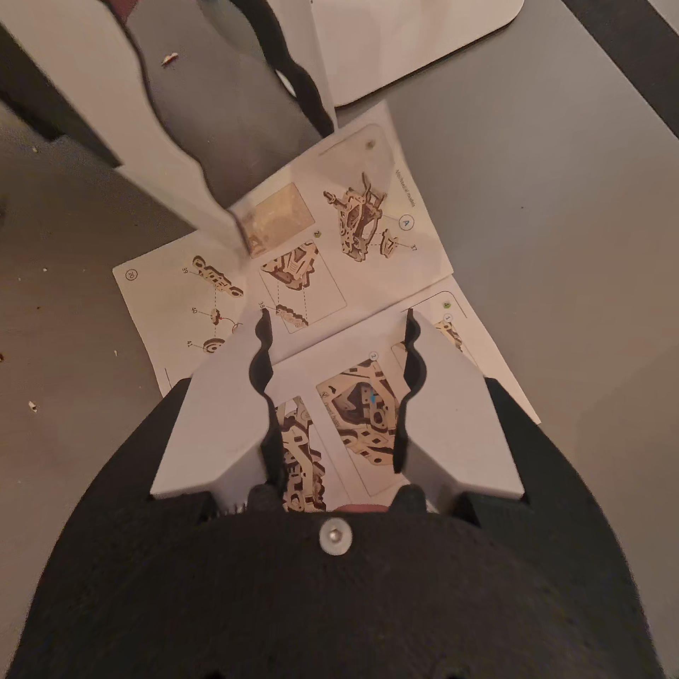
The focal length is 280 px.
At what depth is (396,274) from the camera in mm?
157

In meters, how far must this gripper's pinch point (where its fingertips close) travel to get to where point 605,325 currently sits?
0.14

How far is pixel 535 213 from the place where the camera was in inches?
6.42

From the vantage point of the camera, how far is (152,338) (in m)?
0.15

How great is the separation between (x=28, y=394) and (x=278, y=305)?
0.14 metres

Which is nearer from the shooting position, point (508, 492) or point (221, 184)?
point (508, 492)

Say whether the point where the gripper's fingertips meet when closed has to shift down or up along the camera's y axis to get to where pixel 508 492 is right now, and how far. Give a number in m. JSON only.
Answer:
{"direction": "down", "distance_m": 0.047}

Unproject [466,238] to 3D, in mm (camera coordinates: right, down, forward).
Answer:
(72, -57, 161)

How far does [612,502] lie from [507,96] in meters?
0.23

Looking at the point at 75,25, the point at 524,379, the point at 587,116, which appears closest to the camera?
the point at 75,25

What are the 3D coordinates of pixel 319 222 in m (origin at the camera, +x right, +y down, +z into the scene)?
(-0.012, -0.066, 0.162)

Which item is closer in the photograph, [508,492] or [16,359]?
[508,492]

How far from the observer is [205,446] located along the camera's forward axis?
69 millimetres

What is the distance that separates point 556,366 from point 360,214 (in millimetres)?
134

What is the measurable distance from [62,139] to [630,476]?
0.36 m

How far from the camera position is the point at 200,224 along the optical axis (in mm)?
127

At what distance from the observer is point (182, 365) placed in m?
0.15

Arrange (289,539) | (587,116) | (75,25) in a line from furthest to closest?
(587,116), (75,25), (289,539)

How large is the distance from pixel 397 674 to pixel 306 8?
7.30 inches

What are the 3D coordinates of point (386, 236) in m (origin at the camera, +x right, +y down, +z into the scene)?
(0.026, -0.058, 0.161)

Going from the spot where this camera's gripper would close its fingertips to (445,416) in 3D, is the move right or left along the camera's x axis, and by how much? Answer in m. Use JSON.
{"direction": "right", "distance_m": 0.028}

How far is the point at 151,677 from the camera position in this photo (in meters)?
0.04

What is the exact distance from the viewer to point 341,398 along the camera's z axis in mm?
147

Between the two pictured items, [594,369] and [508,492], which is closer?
[508,492]

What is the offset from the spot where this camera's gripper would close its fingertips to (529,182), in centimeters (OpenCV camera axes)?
(11.0, -7.7, 1.3)

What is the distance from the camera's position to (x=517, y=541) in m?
0.05

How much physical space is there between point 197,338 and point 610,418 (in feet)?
0.72
